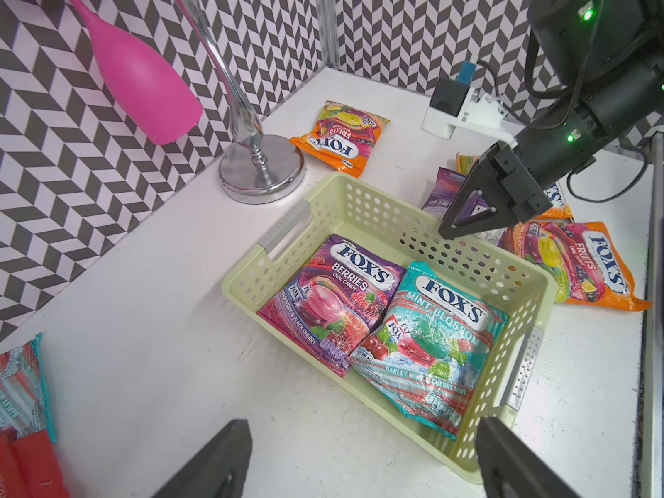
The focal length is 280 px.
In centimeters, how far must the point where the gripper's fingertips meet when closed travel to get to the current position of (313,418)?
23.6

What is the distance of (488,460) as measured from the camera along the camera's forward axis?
0.252 ft

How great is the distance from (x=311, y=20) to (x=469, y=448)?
0.79m

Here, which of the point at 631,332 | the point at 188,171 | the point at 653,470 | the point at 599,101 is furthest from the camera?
the point at 188,171

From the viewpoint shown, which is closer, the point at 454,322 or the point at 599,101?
the point at 599,101

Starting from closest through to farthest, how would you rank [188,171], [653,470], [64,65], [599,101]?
1. [599,101]
2. [653,470]
3. [64,65]
4. [188,171]

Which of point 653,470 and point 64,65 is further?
point 64,65

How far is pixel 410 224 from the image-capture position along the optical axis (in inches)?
14.22

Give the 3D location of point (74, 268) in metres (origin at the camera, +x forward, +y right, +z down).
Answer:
(0.438, -0.385, 0.029)

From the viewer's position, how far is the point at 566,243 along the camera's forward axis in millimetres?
377

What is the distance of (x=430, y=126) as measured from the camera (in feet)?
0.89

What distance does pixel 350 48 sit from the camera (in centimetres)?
72.9

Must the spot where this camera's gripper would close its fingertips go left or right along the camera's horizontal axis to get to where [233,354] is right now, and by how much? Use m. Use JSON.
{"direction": "left", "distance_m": 0.125}

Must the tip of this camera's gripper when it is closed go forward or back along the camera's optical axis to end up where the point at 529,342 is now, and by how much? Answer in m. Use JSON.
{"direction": "forward", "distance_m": 0.153}

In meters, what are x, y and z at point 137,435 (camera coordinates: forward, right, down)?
(0.309, -0.214, 0.193)

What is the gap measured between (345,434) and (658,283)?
1.455 ft

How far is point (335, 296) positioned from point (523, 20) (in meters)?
0.58

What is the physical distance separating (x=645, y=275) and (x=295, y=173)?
532 millimetres

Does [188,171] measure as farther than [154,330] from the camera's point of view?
Yes

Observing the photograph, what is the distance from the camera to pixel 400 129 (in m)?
0.57

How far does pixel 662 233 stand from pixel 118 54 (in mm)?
730

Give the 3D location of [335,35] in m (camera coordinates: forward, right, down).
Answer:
(0.724, 0.011, -0.499)

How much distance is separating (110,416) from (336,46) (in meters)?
0.83

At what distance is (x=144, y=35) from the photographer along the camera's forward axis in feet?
1.36

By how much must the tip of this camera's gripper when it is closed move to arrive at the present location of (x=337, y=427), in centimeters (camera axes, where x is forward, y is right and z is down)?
(19.7, 0.1, 12.4)

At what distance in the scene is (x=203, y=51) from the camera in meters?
0.49

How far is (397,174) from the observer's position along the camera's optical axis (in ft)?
1.63
